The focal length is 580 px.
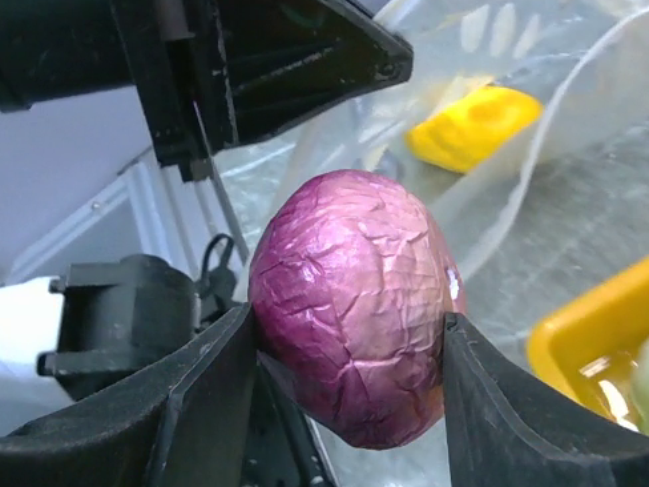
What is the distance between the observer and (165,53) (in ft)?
0.516

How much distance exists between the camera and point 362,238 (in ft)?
0.441

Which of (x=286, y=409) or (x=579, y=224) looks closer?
(x=579, y=224)

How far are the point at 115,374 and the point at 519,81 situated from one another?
34.4 cm

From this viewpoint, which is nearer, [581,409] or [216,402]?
[581,409]

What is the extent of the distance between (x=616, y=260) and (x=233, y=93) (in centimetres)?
26.1

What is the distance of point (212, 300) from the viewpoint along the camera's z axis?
47.4 cm

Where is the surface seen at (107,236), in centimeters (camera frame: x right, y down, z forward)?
(-21.8, -0.7, 60.0)

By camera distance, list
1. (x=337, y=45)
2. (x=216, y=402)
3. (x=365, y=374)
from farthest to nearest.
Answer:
(x=337, y=45) > (x=365, y=374) > (x=216, y=402)

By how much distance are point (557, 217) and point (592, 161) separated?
0.046 meters

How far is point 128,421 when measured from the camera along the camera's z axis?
0.077 metres

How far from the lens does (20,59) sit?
0.158m

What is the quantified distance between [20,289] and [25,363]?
4.4cm

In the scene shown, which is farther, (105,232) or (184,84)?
(105,232)

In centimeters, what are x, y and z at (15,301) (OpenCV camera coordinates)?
(-16.6, 3.1, 32.4)

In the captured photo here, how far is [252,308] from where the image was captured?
14.4 cm

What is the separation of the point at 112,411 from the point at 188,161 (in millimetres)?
110

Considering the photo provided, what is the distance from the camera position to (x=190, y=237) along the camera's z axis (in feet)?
1.760

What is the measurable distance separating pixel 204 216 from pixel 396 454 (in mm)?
288

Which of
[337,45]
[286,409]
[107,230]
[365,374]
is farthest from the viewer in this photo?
[107,230]

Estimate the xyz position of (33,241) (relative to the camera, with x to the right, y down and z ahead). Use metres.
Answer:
(-0.318, -0.002, 0.660)

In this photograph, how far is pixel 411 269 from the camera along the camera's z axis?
0.135 meters

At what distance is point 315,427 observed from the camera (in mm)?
394
